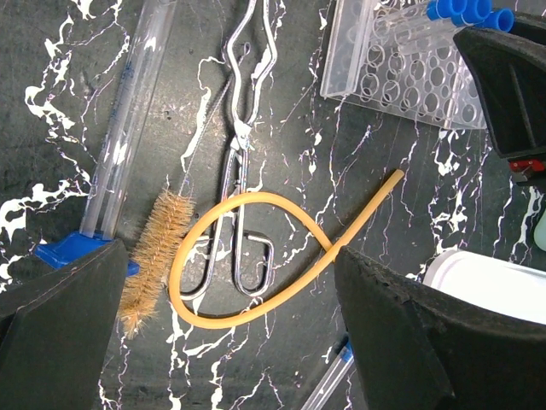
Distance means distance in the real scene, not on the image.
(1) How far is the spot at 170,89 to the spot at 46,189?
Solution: 99 millimeters
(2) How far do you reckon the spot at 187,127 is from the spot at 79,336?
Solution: 166 millimeters
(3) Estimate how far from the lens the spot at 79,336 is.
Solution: 101 millimeters
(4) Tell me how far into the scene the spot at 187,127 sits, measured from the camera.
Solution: 241 millimeters
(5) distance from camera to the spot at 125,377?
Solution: 250 millimeters
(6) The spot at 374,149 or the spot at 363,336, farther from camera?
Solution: The spot at 374,149
